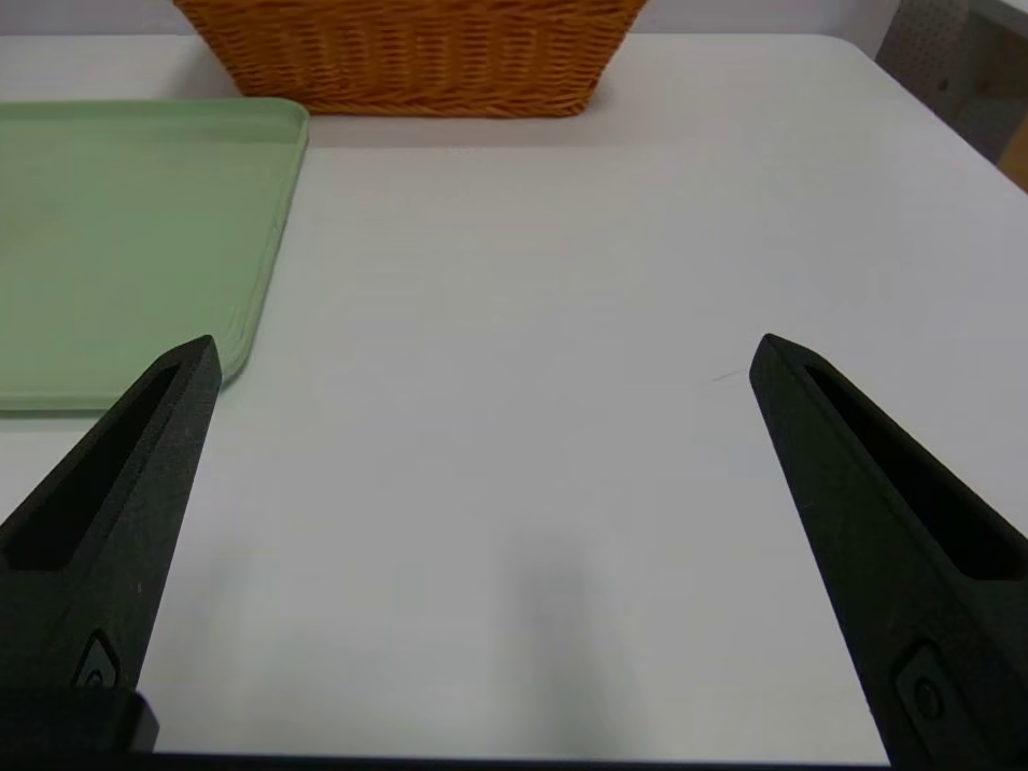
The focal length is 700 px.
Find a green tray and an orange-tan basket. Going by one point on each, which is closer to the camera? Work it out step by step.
Green tray: at (99, 263), depth ≈ 33.4 cm
Orange-tan basket: at (410, 56), depth ≈ 40.8 cm
Comparison: 33.4 < 40.8
Closer: green tray
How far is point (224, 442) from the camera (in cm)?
25.6
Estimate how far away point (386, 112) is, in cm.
44.7
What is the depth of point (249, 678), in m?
0.194
